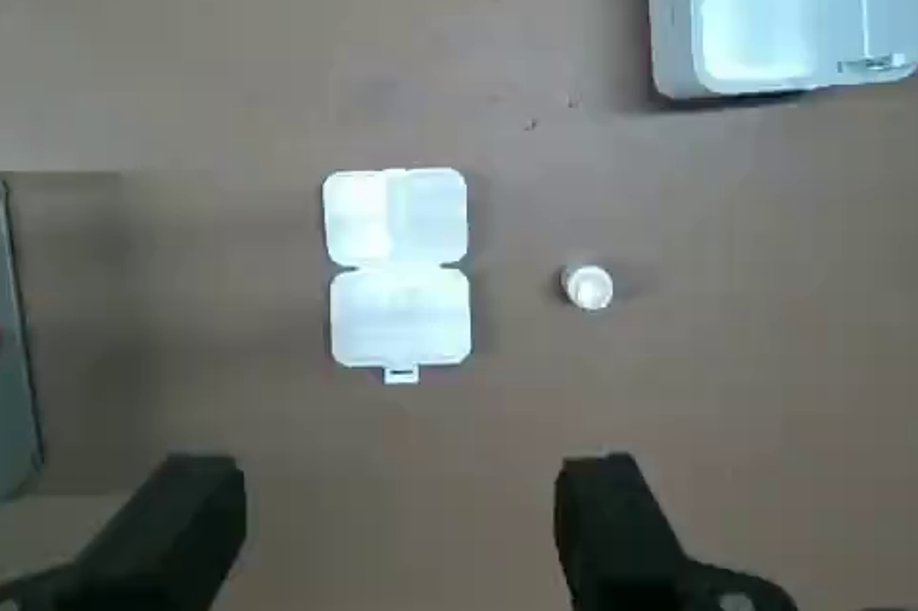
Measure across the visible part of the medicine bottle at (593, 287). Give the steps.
Actual size: about 4.1 cm
Opposite edges: (559, 287), (613, 287)
Size in the image = 613 - 559 = 54 px
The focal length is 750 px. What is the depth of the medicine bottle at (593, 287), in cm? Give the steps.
Depth = focal length * actual size / size in the image = 750 * 4.1 / 54 = 56.9 cm
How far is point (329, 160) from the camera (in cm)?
58.9
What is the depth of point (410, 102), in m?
0.584
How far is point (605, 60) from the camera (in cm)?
58.1
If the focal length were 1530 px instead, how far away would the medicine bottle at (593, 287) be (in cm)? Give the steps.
Depth = focal length * actual size / size in the image = 1530 * 4.1 / 54 = 116.2 cm
